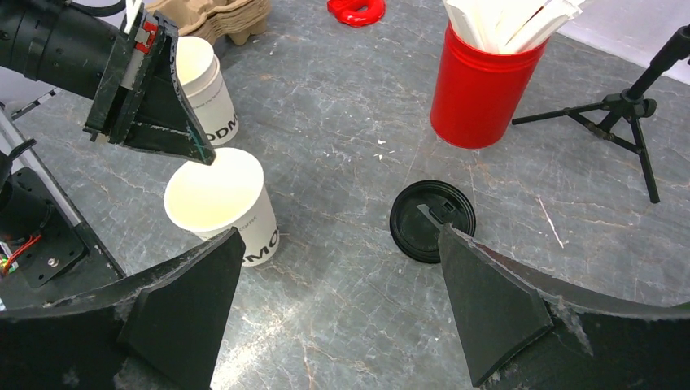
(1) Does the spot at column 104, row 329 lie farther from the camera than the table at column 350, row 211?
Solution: No
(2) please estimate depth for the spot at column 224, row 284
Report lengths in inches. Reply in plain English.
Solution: The spot at column 224, row 284 is at a depth of 5.0 inches.
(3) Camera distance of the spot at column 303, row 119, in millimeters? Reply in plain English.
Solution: From the viewpoint of this photo, the spot at column 303, row 119 is 520 millimeters away.
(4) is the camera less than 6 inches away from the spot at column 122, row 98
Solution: No
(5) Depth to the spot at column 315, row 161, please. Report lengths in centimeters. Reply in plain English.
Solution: The estimated depth of the spot at column 315, row 161 from the camera is 48.2 centimeters.
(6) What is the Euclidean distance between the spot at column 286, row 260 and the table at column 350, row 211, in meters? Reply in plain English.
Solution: Measured point to point, the spot at column 286, row 260 and the table at column 350, row 211 are 0.098 meters apart.
